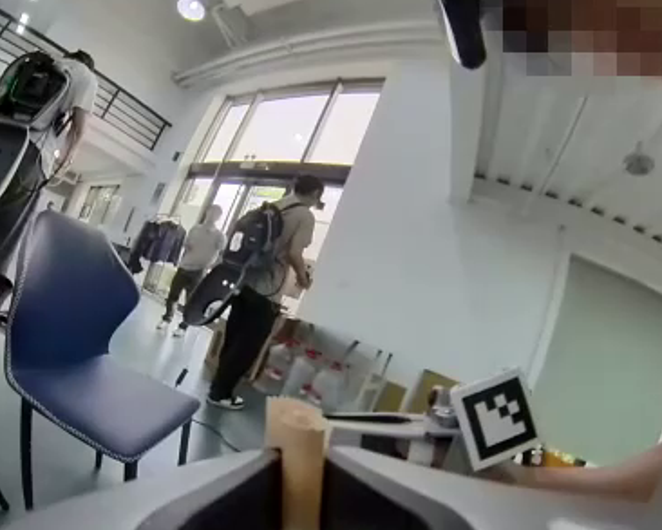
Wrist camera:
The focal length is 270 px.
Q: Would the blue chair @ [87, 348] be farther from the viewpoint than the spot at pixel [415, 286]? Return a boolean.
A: False
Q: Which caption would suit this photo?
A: A gripper holds a wooden-looking piece in a bright, high-ceilinged room while people with backpacks stand near the glass doors.
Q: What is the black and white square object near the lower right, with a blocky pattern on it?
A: A fiducial marker tag
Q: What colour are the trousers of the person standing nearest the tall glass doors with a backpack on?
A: The trousers are black.
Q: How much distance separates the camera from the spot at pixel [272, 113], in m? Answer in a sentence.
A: The distance between the lens and the spot at pixel [272, 113] is 4.49m.
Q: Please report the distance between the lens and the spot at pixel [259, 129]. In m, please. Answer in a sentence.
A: The distance between the lens and the spot at pixel [259, 129] is 4.45m.
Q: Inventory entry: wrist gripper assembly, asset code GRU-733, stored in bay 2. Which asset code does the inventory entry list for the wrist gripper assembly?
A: The asset code listed is GRU-733.
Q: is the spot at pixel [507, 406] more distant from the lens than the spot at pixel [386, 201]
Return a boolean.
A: False
